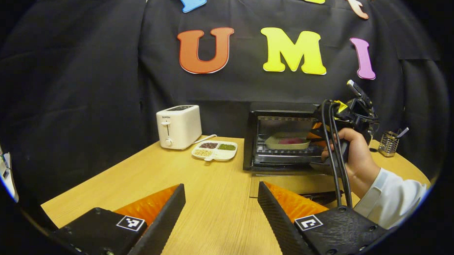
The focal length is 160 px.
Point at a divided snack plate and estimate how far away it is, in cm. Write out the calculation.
Pixel: (211, 150)
Edge pixels: (192, 150), (236, 150)
Span in pixels = 236 - 192 = 44 px
Real span ≈ 15.8 cm
Depth = focal length × real span / span in pixels = 160 × 15.8 / 44 = 57.5 cm
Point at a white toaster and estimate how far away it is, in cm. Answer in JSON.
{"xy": [178, 119], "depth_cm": 53.5}
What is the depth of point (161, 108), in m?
0.848
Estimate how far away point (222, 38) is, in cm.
71.6
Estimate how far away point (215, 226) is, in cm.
22.3
